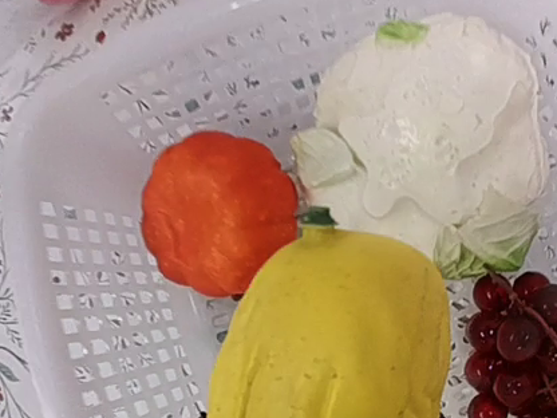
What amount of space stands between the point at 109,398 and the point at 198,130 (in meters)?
0.131

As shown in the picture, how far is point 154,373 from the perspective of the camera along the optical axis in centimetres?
20.6

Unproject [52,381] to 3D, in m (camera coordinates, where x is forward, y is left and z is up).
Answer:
(0.153, 0.087, -0.066)

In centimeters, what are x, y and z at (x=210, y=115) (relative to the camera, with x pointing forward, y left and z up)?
(21.7, 3.3, 4.5)

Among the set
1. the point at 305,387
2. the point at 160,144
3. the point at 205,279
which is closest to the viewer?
the point at 305,387

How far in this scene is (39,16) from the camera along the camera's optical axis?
1.080ft

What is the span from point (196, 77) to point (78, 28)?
0.190 metres

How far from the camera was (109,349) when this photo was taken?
0.185 m

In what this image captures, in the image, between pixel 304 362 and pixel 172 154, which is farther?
pixel 172 154

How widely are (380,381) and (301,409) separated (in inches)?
0.51

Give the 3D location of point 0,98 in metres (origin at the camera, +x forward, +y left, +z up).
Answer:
(0.317, 0.227, 0.087)

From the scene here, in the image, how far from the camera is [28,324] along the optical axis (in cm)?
15.9

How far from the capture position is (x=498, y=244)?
0.173 metres

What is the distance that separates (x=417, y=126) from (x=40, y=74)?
28.9cm

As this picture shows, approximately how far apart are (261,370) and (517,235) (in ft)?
0.471

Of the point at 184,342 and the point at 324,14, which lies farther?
the point at 184,342

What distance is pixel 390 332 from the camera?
70mm

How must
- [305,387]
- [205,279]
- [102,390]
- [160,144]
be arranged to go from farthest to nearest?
[160,144]
[205,279]
[102,390]
[305,387]

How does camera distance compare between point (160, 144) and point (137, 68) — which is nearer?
point (137, 68)

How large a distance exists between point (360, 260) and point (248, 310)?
21 millimetres

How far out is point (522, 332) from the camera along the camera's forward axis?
6.51 inches

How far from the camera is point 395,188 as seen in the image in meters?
0.183

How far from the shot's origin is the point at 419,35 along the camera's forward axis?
0.552 feet
